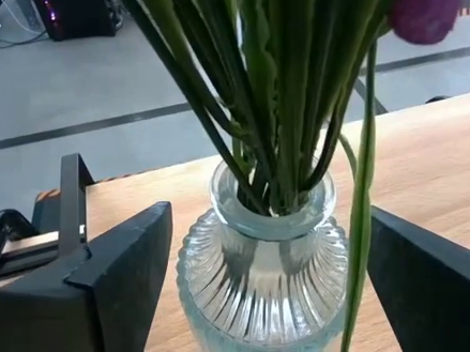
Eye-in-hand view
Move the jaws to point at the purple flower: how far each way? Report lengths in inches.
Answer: right: 0.6 inches, up: 2.3 inches
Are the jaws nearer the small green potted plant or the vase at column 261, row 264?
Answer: the vase
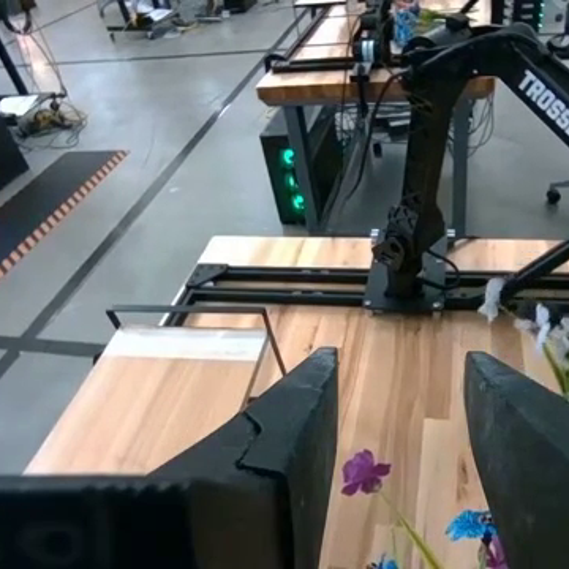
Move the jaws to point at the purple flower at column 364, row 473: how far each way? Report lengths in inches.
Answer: left: 0.4 inches, down: 7.3 inches
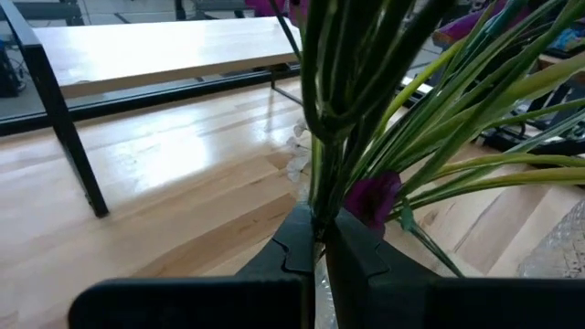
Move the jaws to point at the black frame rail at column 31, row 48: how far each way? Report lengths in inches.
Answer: left: 8.0 inches, up: 2.5 inches
